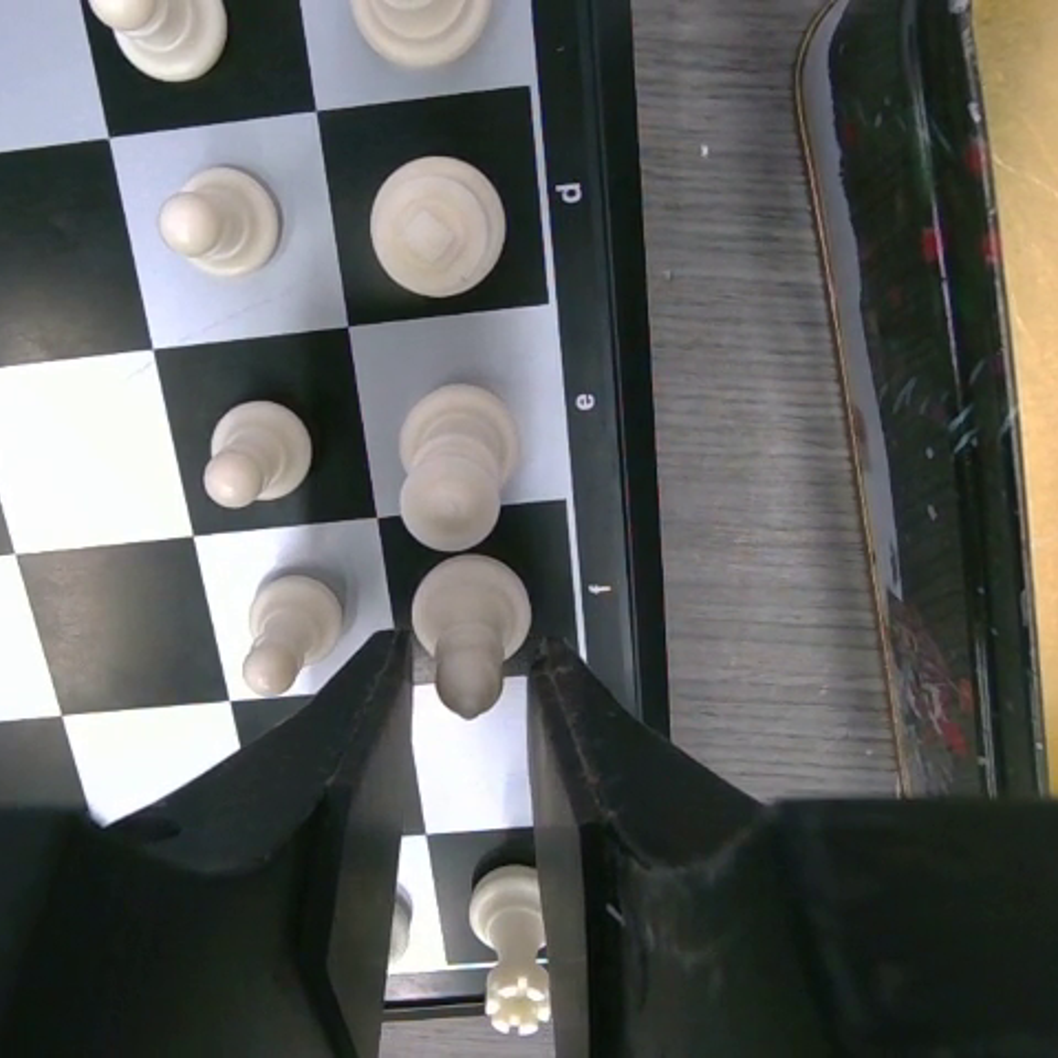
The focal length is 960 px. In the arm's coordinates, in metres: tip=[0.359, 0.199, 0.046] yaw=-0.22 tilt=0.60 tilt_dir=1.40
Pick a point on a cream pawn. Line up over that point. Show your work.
Cream pawn: pixel (294, 629)
Where the gripper would land: (463, 656)
Gap right in the picture ≈ -0.028 m
Gap up in the picture ≈ 0.002 m
Picture right, in the arm's axes = (cos(yaw), sin(yaw)) = (cos(-0.22), sin(-0.22)) = (0.976, -0.218)
Picture up, in the arm's axes = (-sin(yaw), cos(yaw)) = (0.218, 0.976)
Move = gap right * picture right + gap up * picture up = -0.028 * (0.976, -0.218) + 0.002 * (0.218, 0.976) = (-0.027, 0.008) m
New position = tip + move = (0.359, 0.199) + (-0.027, 0.008) = (0.332, 0.207) m
Distance to move = sqrt((-0.027)^2 + 0.008^2) = 0.028 m
Lined up before moving (within 0.02 m)? 0.028 >= 0.02, so no
